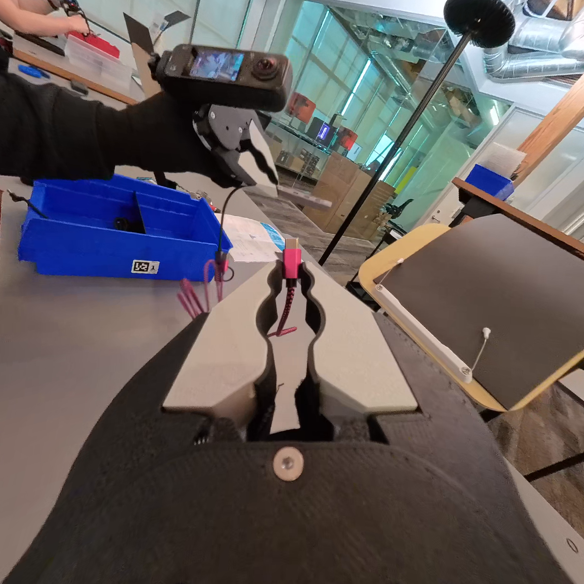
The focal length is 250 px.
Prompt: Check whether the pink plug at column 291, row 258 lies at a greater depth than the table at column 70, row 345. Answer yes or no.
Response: no

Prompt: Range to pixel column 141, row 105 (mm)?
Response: Its depth is about 266 millimetres.

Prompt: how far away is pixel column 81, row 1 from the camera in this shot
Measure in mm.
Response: Maybe 3121 millimetres.

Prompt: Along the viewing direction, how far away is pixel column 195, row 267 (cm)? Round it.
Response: 49 centimetres or so.

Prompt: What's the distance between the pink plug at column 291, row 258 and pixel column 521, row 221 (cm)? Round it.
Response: About 174 centimetres.

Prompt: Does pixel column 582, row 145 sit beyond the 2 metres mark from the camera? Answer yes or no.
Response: yes

